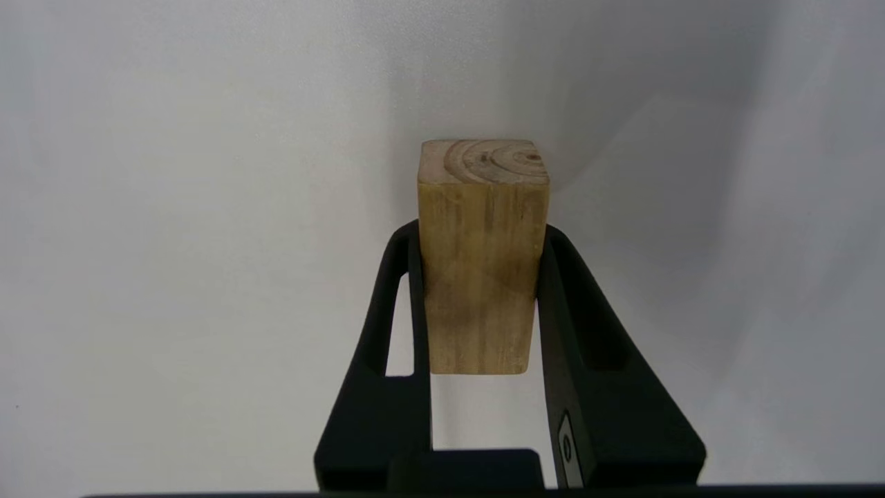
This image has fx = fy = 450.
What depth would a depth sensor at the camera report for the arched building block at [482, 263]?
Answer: 4.0 in
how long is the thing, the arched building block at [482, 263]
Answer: 2.5 in
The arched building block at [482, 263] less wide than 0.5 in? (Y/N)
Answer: N
